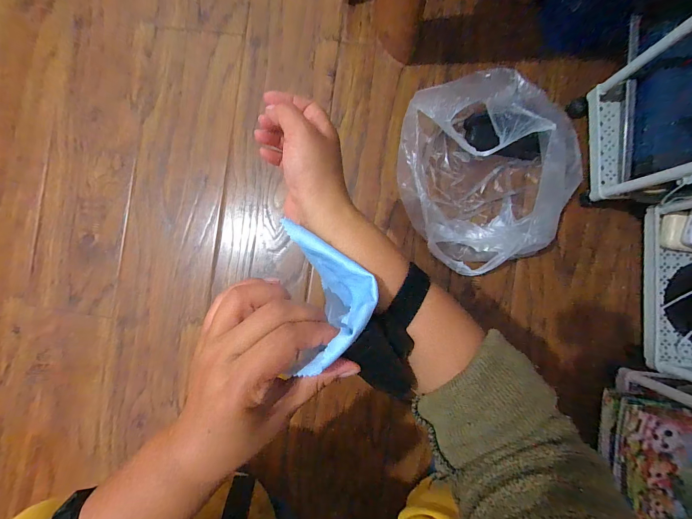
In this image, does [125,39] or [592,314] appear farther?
[125,39]

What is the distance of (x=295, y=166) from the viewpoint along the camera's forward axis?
0.239 meters

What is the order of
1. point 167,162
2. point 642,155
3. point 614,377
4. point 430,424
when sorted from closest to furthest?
point 430,424, point 642,155, point 614,377, point 167,162

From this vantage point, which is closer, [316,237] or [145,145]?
[316,237]

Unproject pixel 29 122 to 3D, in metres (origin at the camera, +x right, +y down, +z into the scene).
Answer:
(-0.697, -0.302, 0.664)

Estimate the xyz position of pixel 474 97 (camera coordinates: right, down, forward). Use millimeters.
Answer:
(207, -261, 486)

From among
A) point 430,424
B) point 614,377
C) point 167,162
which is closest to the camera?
point 430,424

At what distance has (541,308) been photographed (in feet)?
1.908

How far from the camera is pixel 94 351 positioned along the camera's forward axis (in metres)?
0.641

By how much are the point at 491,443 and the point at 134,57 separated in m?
0.892

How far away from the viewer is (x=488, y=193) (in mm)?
589

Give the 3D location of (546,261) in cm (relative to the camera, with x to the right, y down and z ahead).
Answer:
(37.8, 0.4, 57.1)

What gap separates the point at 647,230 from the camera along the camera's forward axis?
53.9 centimetres

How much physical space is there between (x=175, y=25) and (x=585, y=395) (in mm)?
1072

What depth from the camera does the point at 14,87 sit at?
0.665 metres

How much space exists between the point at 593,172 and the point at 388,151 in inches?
14.41

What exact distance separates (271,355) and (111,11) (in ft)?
2.902

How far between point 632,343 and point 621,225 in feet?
0.701

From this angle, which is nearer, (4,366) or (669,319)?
(669,319)

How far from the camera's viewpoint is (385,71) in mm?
612

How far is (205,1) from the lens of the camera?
2.083 ft

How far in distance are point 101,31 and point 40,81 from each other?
0.581ft

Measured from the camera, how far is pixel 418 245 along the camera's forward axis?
1.939 ft
